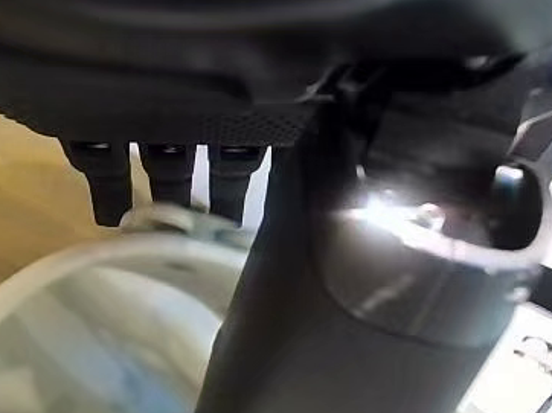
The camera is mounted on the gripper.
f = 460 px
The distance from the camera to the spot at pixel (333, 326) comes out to 0.061 metres.
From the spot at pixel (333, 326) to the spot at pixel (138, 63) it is 0.041 metres.
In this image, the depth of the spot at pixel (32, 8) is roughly 0.047 metres.
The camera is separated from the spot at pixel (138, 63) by 0.054 metres.
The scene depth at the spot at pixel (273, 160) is 0.074 metres.
